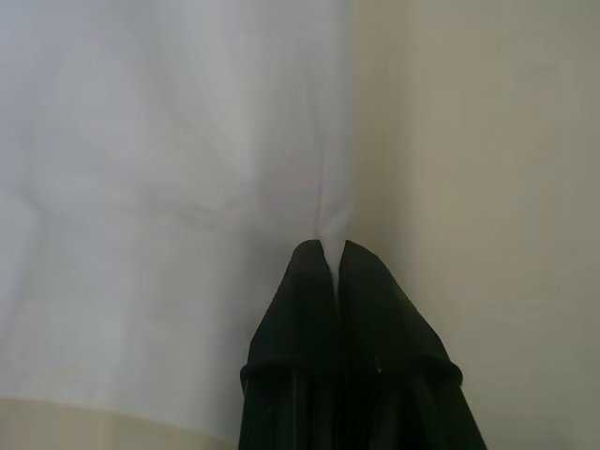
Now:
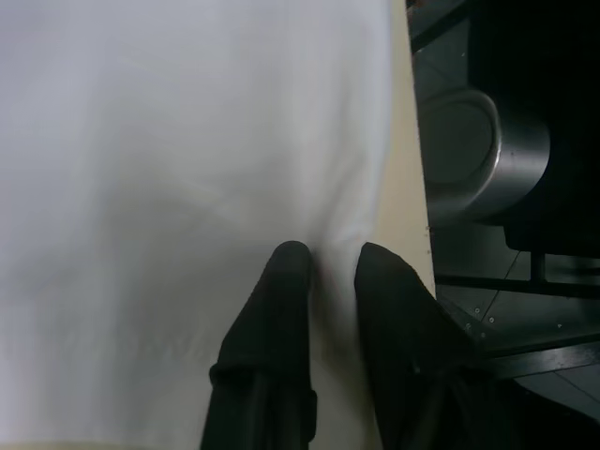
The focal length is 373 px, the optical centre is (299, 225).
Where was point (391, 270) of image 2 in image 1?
on the gripper
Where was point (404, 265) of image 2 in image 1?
on the gripper
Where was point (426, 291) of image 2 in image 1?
on the gripper
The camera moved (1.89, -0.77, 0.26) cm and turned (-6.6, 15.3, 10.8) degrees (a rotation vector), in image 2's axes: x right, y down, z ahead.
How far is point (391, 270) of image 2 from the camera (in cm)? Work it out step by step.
Match in image 1: it moves with the camera, so can't triangulate
Depth by eye ≈ 7.6 cm
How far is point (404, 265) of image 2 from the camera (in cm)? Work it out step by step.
Match in image 1: it moves with the camera, so can't triangulate
Depth by eye ≈ 7.6 cm
